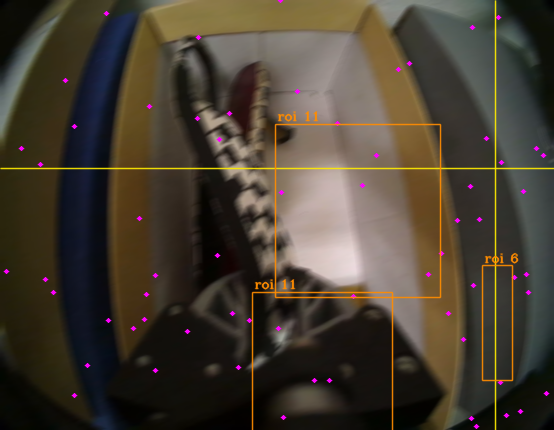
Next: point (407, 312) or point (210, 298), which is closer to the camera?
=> point (210, 298)
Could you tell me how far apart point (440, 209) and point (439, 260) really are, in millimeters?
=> 24
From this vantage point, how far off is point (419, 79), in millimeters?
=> 103
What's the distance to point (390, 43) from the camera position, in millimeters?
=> 96
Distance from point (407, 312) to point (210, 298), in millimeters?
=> 112
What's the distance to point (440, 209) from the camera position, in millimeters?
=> 87
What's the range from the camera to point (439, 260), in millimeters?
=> 89
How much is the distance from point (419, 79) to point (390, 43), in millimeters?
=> 26
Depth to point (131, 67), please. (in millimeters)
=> 91
